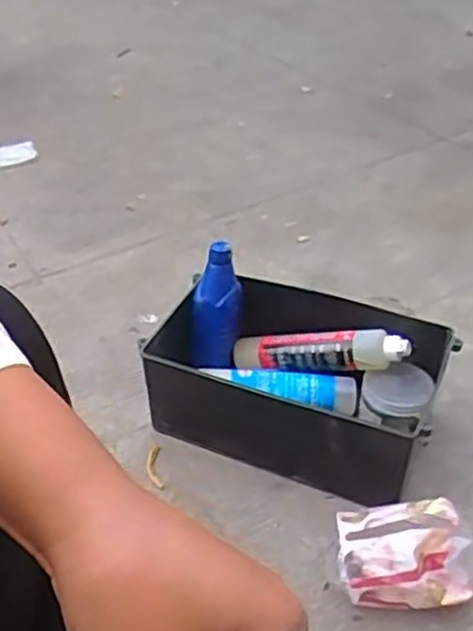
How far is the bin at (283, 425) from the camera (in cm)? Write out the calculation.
Edges: (141, 342), (414, 439)
Actual size ≈ 35.8 cm
Size in pixels = √((414 - 141)² + (439 - 342)²) = 290 px
Focal length ≈ 720 px
Depth = focal length × actual size / size in pixels = 720 × 35.8 / 290 = 88.9 cm
